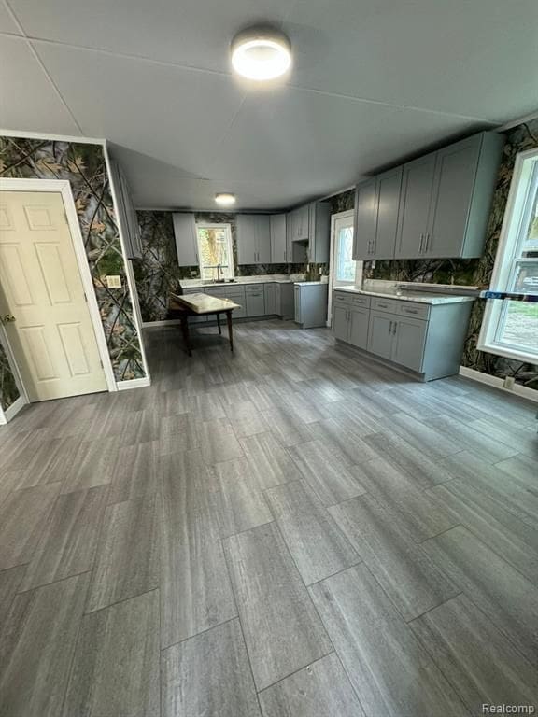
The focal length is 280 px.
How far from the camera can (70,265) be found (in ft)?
9.42

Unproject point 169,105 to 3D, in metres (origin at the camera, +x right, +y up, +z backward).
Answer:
(-0.75, 1.90, -2.13)

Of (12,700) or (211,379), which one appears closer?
(12,700)

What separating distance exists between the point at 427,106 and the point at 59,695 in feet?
12.9

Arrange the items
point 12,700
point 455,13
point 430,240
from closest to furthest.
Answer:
point 12,700
point 455,13
point 430,240

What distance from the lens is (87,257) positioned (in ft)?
9.40

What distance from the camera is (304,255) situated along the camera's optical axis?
21.3ft

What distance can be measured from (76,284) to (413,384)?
12.6 feet

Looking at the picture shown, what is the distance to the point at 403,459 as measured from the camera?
2084 mm

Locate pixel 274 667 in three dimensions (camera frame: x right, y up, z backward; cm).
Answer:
(2, -113, -104)

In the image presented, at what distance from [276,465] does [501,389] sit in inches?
103

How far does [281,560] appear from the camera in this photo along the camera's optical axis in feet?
4.64

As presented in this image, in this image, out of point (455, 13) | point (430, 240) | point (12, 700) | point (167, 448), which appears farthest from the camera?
point (430, 240)

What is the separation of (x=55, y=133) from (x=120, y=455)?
2.88m

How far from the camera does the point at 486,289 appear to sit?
120 inches

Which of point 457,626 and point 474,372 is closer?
point 457,626

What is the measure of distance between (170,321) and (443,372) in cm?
579

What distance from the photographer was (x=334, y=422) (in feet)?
8.52

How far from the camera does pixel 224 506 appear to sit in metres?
1.74

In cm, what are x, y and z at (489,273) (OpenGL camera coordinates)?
(233, 90, -299)

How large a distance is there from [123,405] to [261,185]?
385 centimetres

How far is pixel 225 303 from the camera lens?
4527 mm

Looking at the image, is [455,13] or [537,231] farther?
[537,231]
